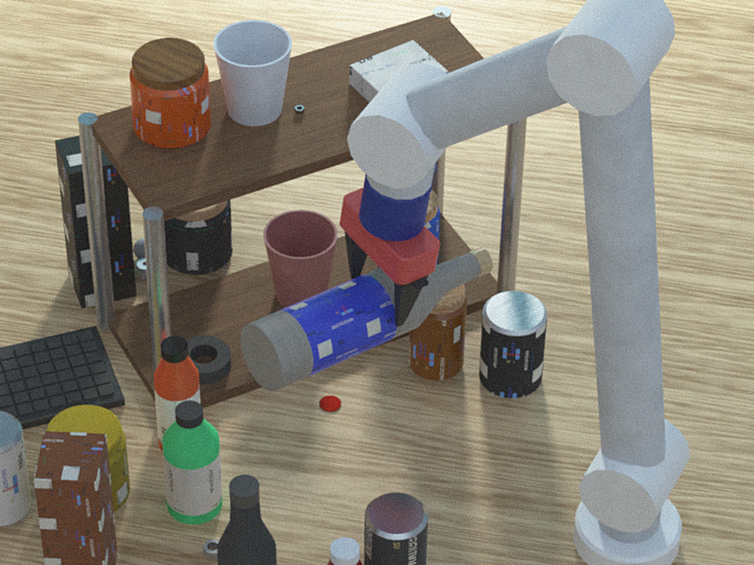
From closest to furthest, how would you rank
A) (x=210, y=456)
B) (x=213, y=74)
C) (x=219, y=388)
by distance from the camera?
(x=210, y=456), (x=219, y=388), (x=213, y=74)

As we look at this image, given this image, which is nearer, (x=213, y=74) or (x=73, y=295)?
(x=73, y=295)

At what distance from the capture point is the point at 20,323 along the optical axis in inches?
110.84

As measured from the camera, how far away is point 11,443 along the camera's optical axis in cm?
250.3

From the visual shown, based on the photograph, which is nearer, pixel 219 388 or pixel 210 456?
pixel 210 456

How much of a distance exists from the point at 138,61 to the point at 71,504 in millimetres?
484

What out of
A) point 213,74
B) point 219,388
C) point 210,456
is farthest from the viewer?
point 213,74

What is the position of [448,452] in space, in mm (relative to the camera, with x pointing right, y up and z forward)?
(81, -193, 2668)

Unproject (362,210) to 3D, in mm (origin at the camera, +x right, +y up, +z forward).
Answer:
(-15, 75, 2413)

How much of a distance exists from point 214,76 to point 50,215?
1.140 ft

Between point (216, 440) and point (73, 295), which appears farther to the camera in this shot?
point (73, 295)

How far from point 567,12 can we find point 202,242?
73.9cm

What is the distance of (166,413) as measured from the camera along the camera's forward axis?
2.609 meters

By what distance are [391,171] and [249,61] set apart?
1.150 ft

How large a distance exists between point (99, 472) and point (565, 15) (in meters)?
1.198

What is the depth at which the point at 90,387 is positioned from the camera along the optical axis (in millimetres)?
2716

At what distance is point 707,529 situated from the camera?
258.6cm

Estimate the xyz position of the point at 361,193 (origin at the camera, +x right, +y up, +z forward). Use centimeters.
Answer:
(-1.7, 9.3, 246.2)

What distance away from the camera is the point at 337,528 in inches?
101.60

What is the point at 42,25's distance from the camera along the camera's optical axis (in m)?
3.257

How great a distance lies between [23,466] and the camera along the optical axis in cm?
254.2

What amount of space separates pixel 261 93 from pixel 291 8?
0.757 m

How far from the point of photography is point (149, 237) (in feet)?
8.185
